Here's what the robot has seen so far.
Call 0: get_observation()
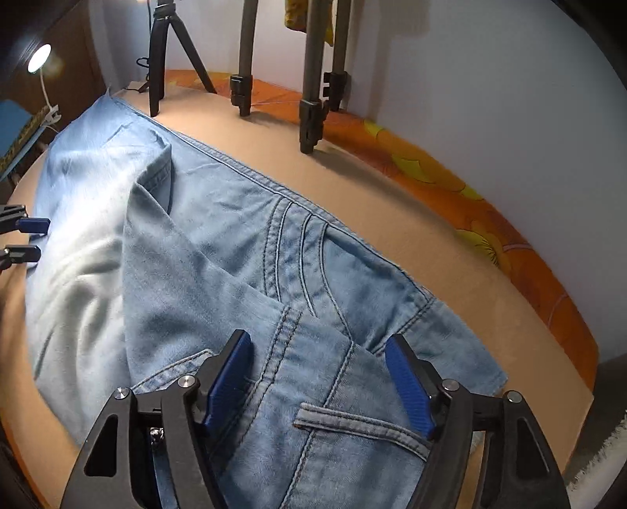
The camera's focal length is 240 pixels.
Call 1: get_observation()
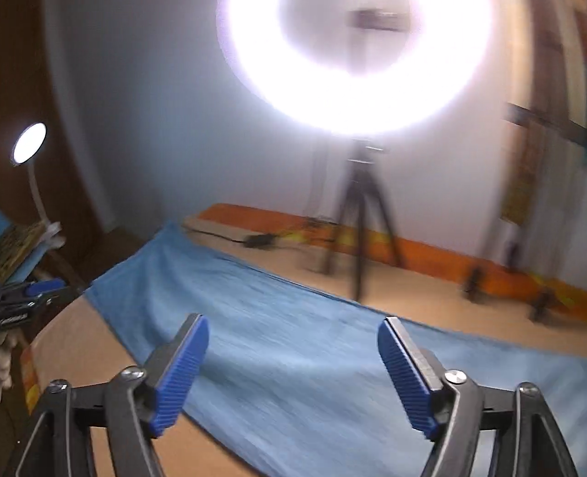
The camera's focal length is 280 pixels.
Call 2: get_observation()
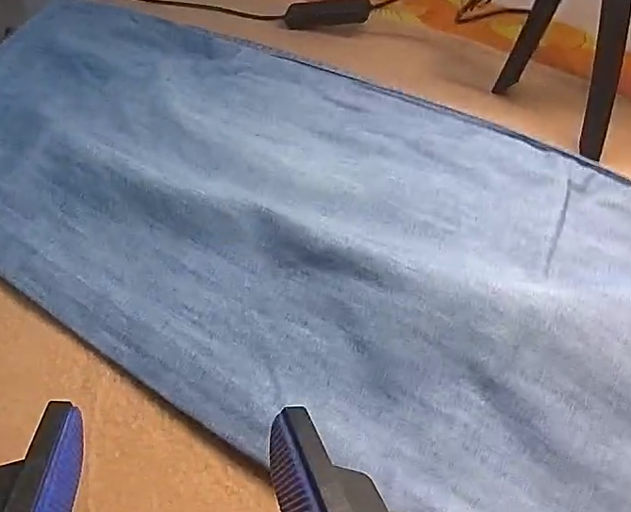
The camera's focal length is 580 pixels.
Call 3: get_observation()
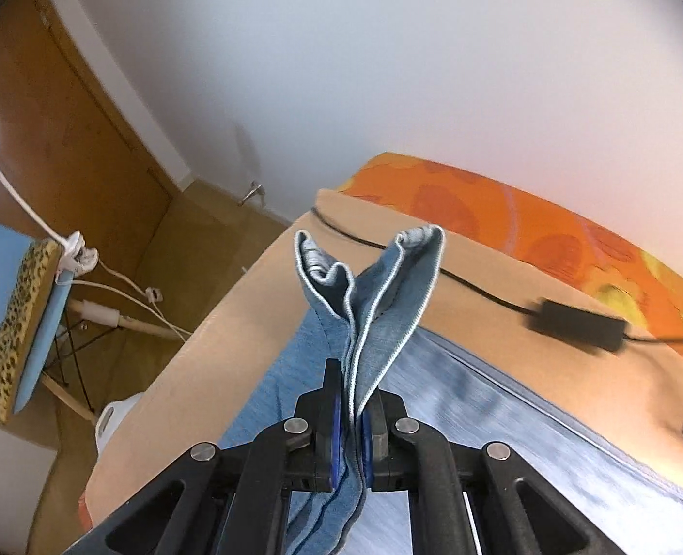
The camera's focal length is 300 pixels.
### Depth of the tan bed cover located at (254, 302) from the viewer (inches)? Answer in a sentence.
It's 10.3 in away.

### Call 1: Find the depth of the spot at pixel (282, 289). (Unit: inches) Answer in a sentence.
It's roughly 16.8 in from the lens.

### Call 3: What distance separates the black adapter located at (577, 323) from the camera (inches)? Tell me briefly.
Roughly 6.1 in from the viewpoint.

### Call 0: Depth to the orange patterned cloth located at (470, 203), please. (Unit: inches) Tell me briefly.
Roughly 8.3 in.

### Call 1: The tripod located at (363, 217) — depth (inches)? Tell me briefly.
About 14.1 in from the camera.

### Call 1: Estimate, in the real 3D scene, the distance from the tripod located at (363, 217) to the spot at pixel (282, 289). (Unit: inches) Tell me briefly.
~6.5 in

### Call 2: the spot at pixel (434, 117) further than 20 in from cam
Nope

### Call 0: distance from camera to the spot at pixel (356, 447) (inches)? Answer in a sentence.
It's roughly 3.6 in from the lens.

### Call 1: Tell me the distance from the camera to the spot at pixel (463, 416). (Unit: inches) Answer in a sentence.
It's 2.0 in away.

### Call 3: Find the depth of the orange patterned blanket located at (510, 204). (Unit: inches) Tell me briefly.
About 9.4 in from the camera.

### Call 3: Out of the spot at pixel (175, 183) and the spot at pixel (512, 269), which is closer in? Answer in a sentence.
It looks like the spot at pixel (512, 269) is nearer.

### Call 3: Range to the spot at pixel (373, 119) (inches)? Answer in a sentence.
The camera is 11.9 in from the spot at pixel (373, 119).

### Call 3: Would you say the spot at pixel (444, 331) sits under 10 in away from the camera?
Yep

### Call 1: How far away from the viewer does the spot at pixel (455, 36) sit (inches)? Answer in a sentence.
That's 9.5 in.

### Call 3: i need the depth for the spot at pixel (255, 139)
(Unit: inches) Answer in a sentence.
It's 20.3 in away.

